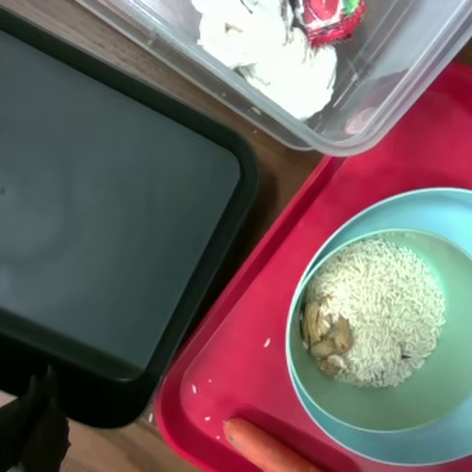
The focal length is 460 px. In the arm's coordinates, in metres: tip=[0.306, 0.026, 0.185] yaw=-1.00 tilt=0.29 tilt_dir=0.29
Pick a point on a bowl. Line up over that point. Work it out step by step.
Bowl: pixel (388, 408)
Spot straight below the gripper: (255, 258)
Gap right in the picture ~ 0.083 m
Gap up in the picture ~ -0.093 m
Picture right, in the arm's axes = (cos(yaw), sin(yaw)) = (cos(-1.00), sin(-1.00)) = (0.540, -0.841)
Picture up, in the arm's axes = (-sin(yaw), cos(yaw)) = (0.841, 0.540)
Move = gap right * picture right + gap up * picture up = 0.083 * (0.540, -0.841) + (-0.093) * (0.841, 0.540) = (-0.033, -0.120) m
Target = tip + move = (0.306, 0.026) + (-0.033, -0.120) = (0.273, -0.094) m
Length of the move = sqrt((-0.033)**2 + (-0.120)**2) = 0.124 m
Already lined up (within 0.02 m)? 0.124 >= 0.02, so no
